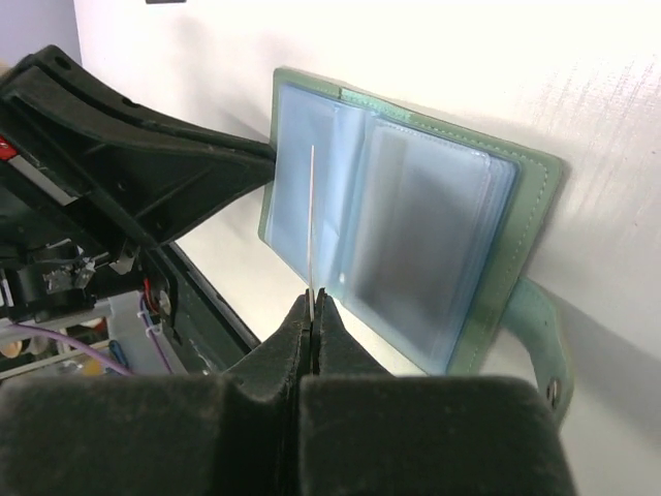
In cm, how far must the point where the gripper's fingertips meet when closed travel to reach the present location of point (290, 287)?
11.1

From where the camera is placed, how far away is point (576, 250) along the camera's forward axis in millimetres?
123

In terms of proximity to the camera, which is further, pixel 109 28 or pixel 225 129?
pixel 109 28

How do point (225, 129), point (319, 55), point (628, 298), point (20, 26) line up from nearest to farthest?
point (628, 298) → point (319, 55) → point (225, 129) → point (20, 26)

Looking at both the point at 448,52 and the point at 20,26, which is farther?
the point at 20,26

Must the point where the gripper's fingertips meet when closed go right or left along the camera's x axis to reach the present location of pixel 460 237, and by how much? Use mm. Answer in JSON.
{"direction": "right", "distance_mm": 54}

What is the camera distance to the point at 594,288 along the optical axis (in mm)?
122

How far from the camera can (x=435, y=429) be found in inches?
1.23

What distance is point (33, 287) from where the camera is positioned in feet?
1.335

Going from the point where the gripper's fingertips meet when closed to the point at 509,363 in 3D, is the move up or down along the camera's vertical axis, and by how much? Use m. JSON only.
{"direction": "down", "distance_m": 0.022}

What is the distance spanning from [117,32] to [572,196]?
1.533ft

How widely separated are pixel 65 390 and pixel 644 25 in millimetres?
139

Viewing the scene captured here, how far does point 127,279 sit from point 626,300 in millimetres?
500

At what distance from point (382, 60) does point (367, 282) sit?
9.7 cm

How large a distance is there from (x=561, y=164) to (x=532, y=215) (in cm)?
1.8

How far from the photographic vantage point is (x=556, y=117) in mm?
120

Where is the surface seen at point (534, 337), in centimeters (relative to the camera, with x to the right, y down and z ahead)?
(6.9, 3.0, 13.8)

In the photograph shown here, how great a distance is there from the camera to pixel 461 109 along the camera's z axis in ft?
0.469

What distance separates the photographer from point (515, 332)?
0.144 metres

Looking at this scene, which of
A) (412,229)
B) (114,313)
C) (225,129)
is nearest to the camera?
(412,229)

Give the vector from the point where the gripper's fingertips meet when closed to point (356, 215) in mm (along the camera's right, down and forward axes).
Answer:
(17, -36, 40)

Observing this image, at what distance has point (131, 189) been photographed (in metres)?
0.212

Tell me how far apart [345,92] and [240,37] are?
10.2 cm

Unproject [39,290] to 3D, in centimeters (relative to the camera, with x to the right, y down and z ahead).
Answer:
(-30.0, 4.2, 41.0)

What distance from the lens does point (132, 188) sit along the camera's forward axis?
212mm

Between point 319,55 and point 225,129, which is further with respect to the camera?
point 225,129

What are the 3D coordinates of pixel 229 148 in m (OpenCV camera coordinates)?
(-0.057, -0.056, 0.221)
